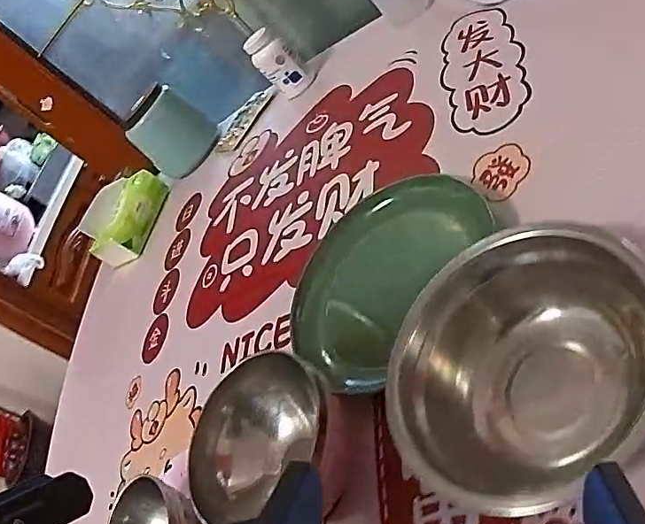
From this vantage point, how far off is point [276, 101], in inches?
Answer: Roughly 30.1 in from the viewpoint.
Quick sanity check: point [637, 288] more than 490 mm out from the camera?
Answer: no
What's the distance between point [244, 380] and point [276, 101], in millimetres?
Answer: roughly 513 mm
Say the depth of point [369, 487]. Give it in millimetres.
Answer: Around 317 mm.
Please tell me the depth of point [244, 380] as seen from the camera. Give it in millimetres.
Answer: 355 mm, roughly.
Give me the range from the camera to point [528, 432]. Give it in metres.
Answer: Close to 0.265 m.
